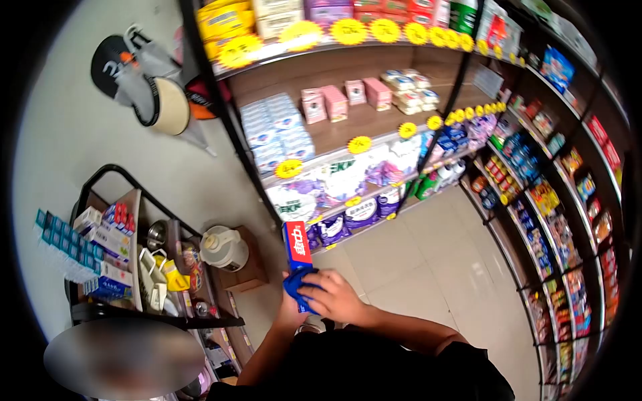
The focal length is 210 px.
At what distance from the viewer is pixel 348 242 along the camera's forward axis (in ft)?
5.458

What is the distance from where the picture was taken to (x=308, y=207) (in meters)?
0.932

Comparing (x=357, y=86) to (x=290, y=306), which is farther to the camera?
(x=357, y=86)

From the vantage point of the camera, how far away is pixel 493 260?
5.375ft

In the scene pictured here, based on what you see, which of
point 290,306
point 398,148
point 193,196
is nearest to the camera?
point 290,306

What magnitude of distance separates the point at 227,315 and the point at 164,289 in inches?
32.40

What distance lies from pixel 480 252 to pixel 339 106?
209.9 cm

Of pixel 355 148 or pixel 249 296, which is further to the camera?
pixel 249 296

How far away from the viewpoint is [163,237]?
3.198 ft

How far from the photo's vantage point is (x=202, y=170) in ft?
3.370

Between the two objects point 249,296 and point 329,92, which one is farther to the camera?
point 249,296

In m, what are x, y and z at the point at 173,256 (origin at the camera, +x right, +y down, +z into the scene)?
(-0.861, 0.334, 0.888)

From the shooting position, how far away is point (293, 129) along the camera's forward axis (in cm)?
70.8

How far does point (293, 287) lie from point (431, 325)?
32.2 cm

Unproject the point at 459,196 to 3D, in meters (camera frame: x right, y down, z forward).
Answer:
(1.468, -0.012, 1.908)

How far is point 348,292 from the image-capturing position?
0.382m

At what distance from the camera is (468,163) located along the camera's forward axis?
5.390 ft

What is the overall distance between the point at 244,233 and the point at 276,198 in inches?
28.48

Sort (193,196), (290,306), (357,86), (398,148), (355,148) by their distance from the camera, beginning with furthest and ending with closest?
1. (193,196)
2. (398,148)
3. (357,86)
4. (355,148)
5. (290,306)

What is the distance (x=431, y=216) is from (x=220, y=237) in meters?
1.800

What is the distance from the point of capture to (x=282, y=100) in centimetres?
72.6

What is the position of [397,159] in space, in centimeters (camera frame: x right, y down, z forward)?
(37.2, -19.9, 101.2)

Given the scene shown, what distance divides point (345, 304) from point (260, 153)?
52.2 cm
